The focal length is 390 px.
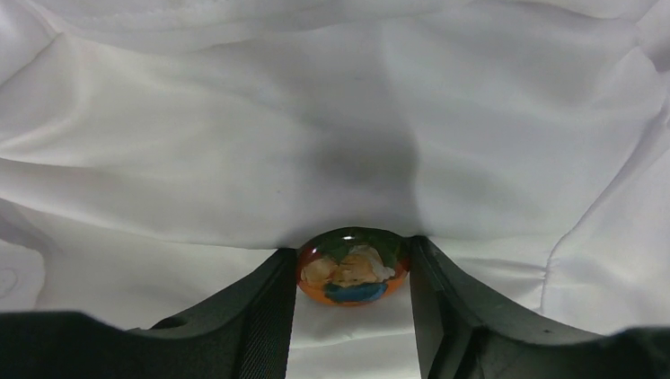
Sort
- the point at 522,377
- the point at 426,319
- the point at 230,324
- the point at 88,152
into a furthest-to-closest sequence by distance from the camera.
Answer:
the point at 88,152 > the point at 426,319 > the point at 230,324 > the point at 522,377

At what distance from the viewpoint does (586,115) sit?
12.8 centimetres

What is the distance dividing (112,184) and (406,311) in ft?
0.390

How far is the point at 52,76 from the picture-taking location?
128 mm

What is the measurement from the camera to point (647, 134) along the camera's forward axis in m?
0.129

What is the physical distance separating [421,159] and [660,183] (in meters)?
0.090

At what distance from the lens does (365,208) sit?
0.460ft

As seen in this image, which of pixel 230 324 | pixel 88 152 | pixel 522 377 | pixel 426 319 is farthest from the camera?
pixel 88 152

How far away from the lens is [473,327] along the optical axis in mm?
69

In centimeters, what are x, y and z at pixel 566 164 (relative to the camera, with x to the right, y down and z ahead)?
(8.3, -0.9, 13.5)

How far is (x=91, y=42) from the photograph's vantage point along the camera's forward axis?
0.406ft

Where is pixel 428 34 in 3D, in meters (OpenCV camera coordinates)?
(0.028, -0.046, 0.116)

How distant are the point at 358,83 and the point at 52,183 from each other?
11.2cm

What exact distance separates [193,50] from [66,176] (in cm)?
6.5

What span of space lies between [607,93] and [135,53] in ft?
0.506

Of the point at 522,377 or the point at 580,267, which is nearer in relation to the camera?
the point at 522,377

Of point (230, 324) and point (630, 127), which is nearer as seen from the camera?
point (230, 324)

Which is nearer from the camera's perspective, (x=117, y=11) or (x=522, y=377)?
(x=522, y=377)

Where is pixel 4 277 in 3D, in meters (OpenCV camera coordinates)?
(-0.126, 0.034, 0.154)

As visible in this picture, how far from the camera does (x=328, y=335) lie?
0.521ft

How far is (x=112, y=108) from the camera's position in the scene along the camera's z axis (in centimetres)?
13.1

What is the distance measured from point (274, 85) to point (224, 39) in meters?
0.020

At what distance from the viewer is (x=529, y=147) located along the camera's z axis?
0.438ft
